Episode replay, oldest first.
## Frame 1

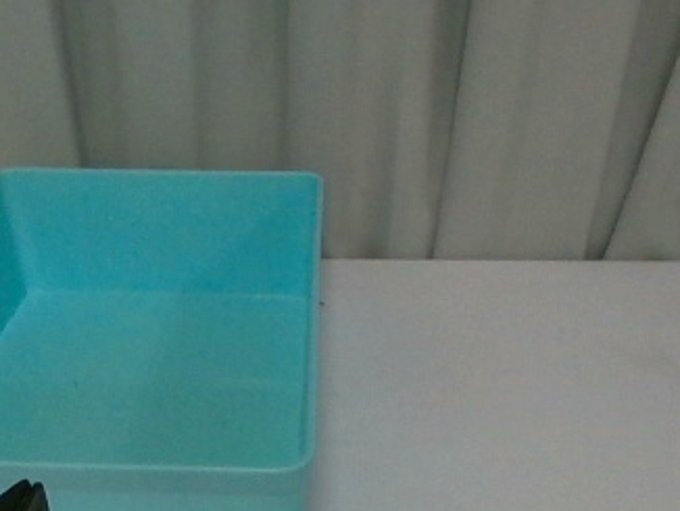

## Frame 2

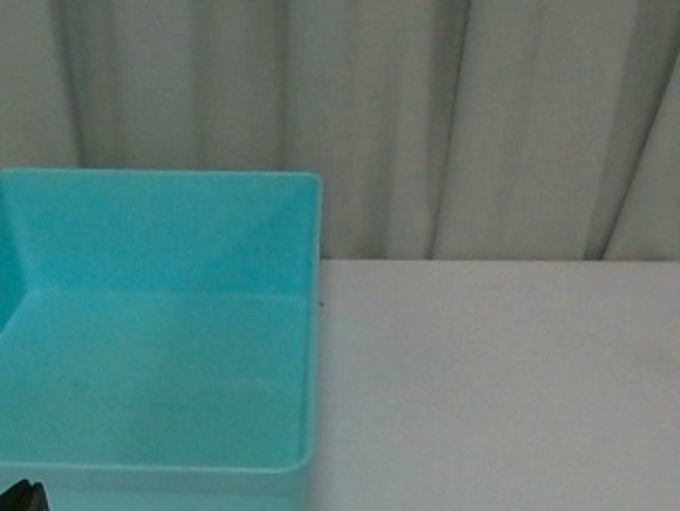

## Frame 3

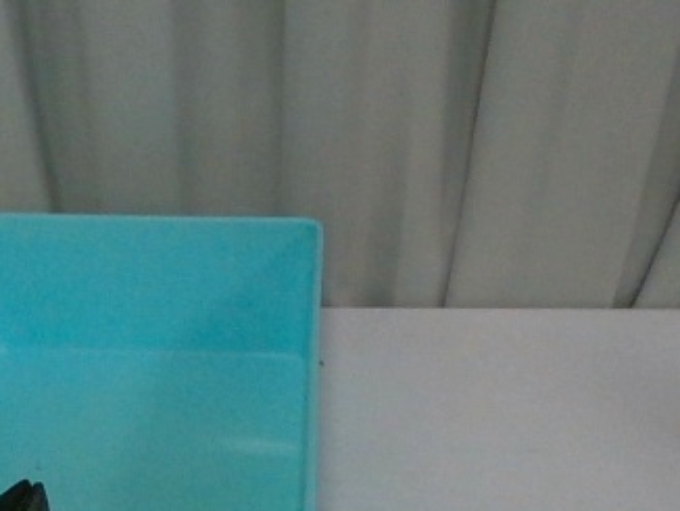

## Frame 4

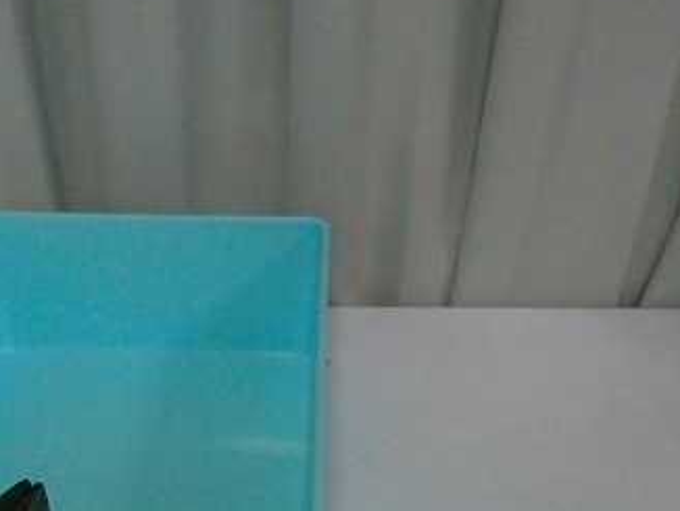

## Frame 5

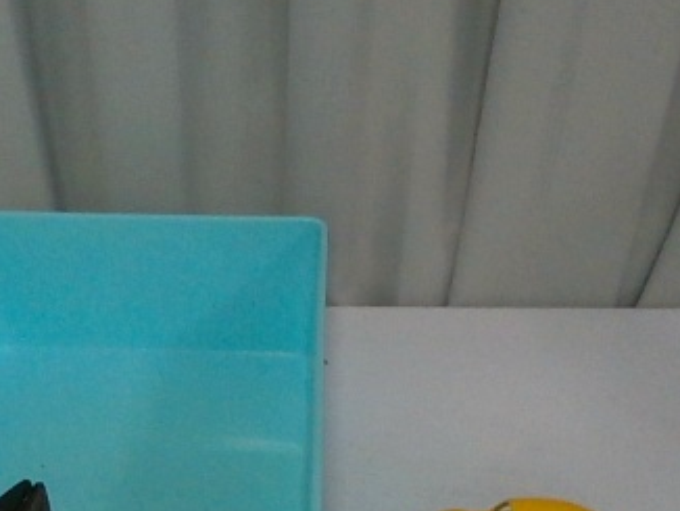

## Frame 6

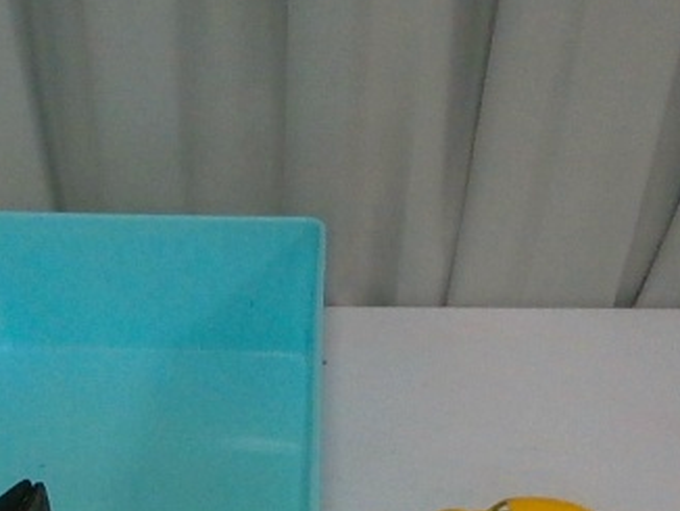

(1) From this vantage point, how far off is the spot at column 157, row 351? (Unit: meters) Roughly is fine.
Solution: 0.58
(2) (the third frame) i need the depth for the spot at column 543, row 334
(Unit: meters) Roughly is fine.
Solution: 0.63
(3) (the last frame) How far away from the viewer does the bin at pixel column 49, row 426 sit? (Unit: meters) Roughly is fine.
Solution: 0.50
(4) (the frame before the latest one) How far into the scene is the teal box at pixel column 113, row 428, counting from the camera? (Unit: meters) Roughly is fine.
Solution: 0.50
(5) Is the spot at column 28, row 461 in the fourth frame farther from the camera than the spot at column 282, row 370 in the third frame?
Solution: No.
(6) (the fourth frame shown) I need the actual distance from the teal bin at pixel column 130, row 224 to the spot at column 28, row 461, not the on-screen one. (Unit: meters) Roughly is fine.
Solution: 0.16
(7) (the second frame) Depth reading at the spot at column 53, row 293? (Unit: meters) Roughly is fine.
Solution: 0.62
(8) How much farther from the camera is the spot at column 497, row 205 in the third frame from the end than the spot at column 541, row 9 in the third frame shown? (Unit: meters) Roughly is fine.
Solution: 0.08
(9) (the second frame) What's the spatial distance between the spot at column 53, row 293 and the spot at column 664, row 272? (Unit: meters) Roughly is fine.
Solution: 0.51
